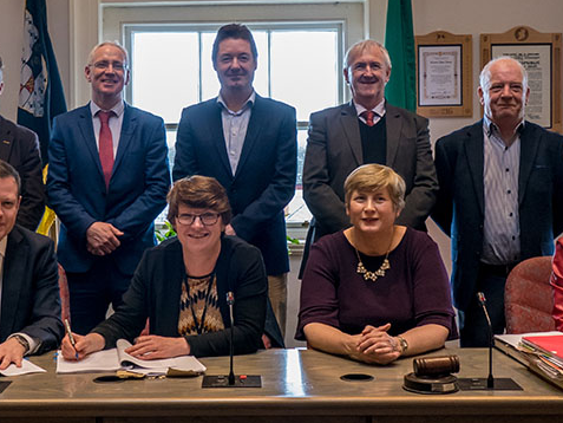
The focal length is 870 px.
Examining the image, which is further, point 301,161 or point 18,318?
point 301,161

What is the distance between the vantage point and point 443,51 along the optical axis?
4395mm

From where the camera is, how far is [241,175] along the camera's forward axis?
3.27 meters

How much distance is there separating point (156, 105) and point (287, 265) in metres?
1.54

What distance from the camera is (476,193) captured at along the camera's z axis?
11.0 ft

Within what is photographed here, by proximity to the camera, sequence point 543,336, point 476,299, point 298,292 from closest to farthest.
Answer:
point 543,336
point 476,299
point 298,292

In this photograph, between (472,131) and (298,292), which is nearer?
(472,131)

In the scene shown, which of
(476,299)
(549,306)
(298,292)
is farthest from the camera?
(298,292)

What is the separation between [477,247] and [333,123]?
72 centimetres

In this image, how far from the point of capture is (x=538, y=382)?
2094 mm

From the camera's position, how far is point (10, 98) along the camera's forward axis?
435 centimetres

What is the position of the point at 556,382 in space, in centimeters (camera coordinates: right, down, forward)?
(62, 39, 203)

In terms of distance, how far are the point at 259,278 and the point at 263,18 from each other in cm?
223

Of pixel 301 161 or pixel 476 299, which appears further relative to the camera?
pixel 301 161

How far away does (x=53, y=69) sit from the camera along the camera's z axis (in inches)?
164

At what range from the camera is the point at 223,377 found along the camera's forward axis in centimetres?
209

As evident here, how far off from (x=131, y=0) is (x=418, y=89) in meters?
1.52

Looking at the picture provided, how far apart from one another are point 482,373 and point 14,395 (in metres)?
1.13

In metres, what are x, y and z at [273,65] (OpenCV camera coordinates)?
(-0.05, -0.76, 4.55)

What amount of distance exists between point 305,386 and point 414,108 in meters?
2.47

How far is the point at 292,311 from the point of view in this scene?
4.44 metres

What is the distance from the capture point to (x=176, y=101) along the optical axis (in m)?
4.53

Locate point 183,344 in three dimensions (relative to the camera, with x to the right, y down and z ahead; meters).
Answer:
(-0.27, 0.36, 2.36)
